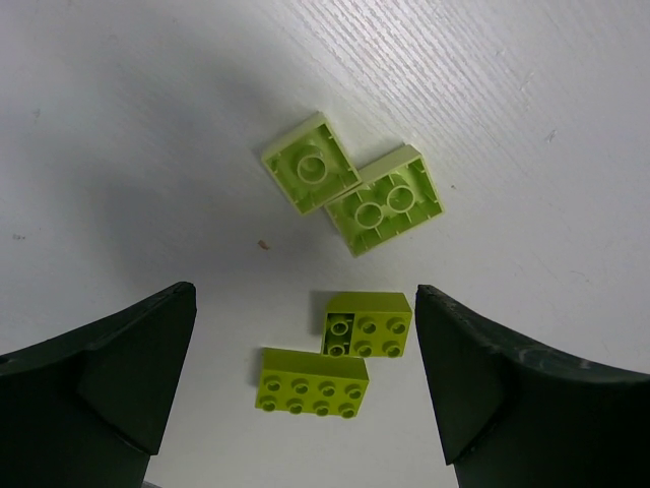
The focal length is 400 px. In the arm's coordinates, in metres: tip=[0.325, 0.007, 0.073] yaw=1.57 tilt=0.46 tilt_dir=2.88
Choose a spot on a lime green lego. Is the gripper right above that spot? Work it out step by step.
Lime green lego: pixel (301, 381)
Where the gripper would land: (292, 229)
Gap right in the picture ~ 0.001 m
Gap up in the picture ~ -0.087 m
Picture right, in the arm's axes = (cos(yaw), sin(yaw)) = (cos(1.57), sin(1.57)) = (0.001, 1.000)
Picture up, in the arm's axes = (-sin(yaw), cos(yaw)) = (-1.000, 0.001)
Move = gap right * picture right + gap up * picture up = 0.001 * (0.001, 1.000) + (-0.087) * (-1.000, 0.001) = (0.087, 0.001) m
Target = tip + move = (0.325, 0.007) + (0.087, 0.001) = (0.412, 0.008) m
Length of the move = sqrt(0.087**2 + 0.001**2) = 0.087 m
Lined up (within 0.02 m)? 0.087 >= 0.02, so no
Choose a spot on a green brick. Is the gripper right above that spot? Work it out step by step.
Green brick: pixel (396, 198)
Where the gripper would land: (292, 229)
Gap right in the picture ~ 0.048 m
Gap up in the picture ~ 0.020 m
Picture right, in the arm's axes = (cos(yaw), sin(yaw)) = (cos(1.57), sin(1.57)) = (0.001, 1.000)
Picture up, in the arm's axes = (-sin(yaw), cos(yaw)) = (-1.000, 0.001)
Move = gap right * picture right + gap up * picture up = 0.048 * (0.001, 1.000) + 0.020 * (-1.000, 0.001) = (-0.020, 0.048) m
Target = tip + move = (0.325, 0.007) + (-0.020, 0.048) = (0.305, 0.055) m
Length of the move = sqrt((-0.020)**2 + 0.048**2) = 0.052 m
Lined up (within 0.02 m)? 0.052 >= 0.02, so no
